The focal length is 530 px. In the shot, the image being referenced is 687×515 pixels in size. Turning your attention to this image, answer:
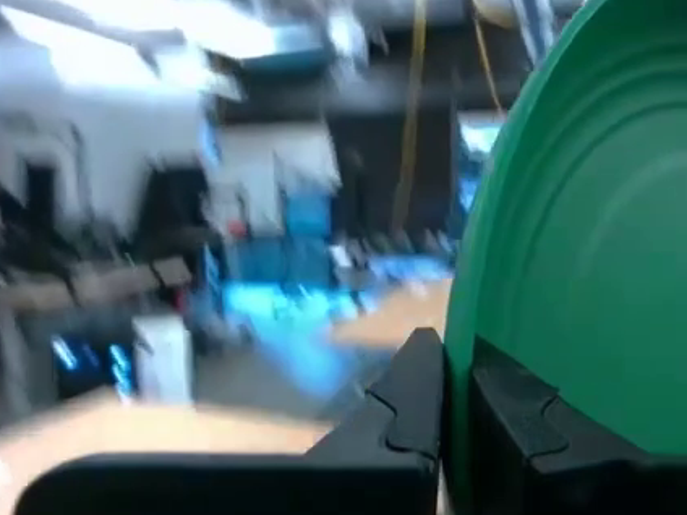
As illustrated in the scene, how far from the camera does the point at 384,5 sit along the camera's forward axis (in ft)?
14.291

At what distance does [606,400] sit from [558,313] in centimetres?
2.8

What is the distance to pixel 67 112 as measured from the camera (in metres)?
4.136

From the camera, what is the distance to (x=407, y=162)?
4526mm

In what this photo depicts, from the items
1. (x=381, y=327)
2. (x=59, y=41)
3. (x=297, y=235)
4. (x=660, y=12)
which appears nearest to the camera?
(x=660, y=12)

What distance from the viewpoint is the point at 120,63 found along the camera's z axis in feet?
14.145

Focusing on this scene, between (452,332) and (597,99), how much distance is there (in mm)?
85

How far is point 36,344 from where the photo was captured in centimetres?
344.0

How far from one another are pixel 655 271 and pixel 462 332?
8.3cm

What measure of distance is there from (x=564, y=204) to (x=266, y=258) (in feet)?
15.925

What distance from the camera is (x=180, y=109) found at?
463.7cm

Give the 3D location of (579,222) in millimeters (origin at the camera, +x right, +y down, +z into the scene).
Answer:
(63, -9, 135)

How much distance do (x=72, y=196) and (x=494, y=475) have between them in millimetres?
4559

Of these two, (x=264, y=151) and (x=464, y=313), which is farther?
(x=264, y=151)

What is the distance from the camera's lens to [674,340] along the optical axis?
139 millimetres

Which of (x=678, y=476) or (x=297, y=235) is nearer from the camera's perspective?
(x=678, y=476)

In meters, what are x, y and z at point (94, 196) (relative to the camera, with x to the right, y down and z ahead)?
(-1.905, -0.466, 4.244)

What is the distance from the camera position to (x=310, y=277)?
4793 mm

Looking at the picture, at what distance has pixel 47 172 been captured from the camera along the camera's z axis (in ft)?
13.276

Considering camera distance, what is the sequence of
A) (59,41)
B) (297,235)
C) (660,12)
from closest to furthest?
1. (660,12)
2. (59,41)
3. (297,235)

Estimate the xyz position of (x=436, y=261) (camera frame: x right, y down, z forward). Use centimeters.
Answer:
(80.4, 3.7, 444.7)

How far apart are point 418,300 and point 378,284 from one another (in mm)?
1521

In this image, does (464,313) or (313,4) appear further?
(313,4)
